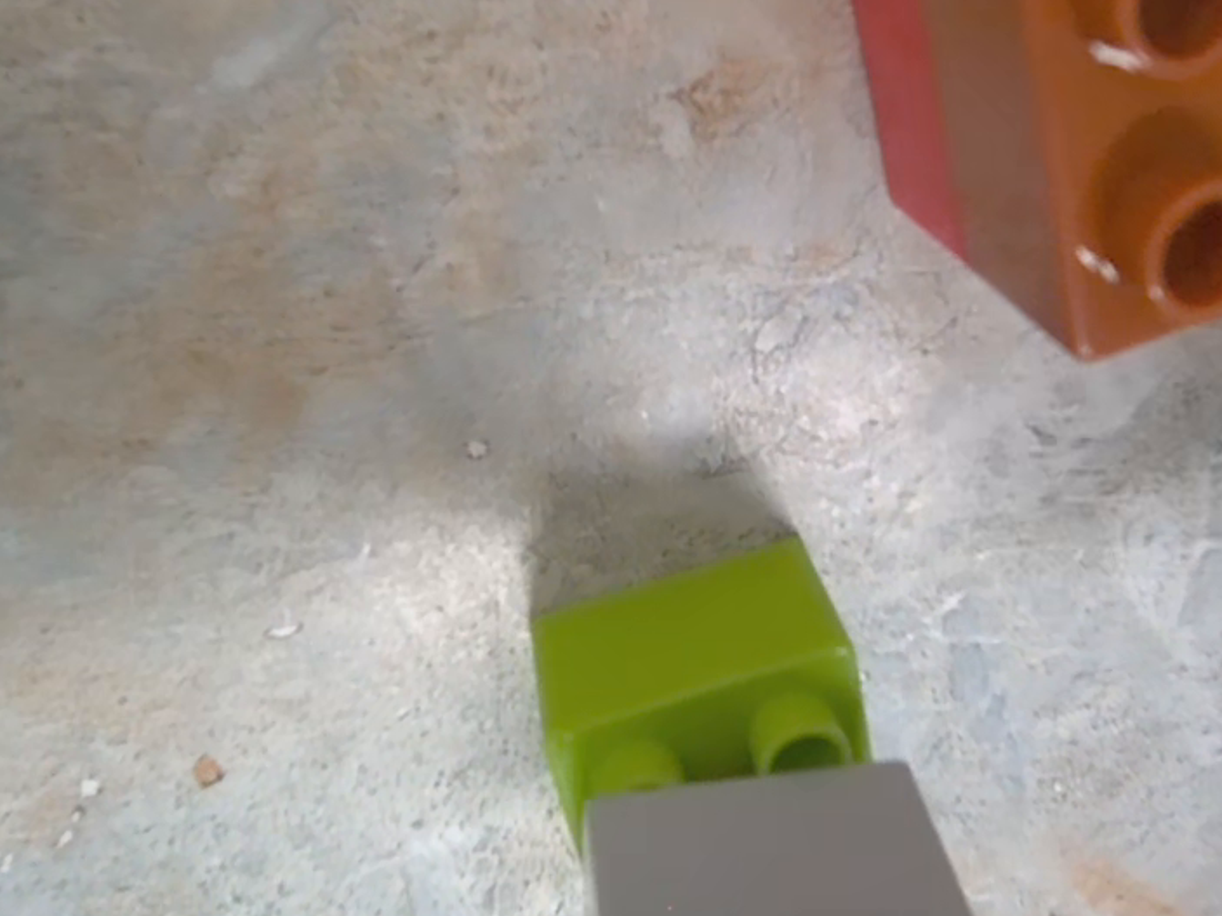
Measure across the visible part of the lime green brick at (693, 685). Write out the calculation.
Physical size ≈ 3.0 cm
Opposite edges: (543, 727), (850, 643)
Size in the image = √((850 - 543)² + (727 - 643)²) = 318 px
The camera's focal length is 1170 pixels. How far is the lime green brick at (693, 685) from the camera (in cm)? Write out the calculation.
Depth = focal length · physical size / size in the image = 1170 · 3.0 / 318 = 11.0 cm
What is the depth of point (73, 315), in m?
0.102
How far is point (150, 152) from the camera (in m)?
0.098
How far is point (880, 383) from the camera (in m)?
0.121
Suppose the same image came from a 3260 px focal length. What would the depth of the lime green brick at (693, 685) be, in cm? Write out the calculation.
Depth = focal length · physical size / size in the image = 3260 · 3.0 / 318 = 30.8 cm
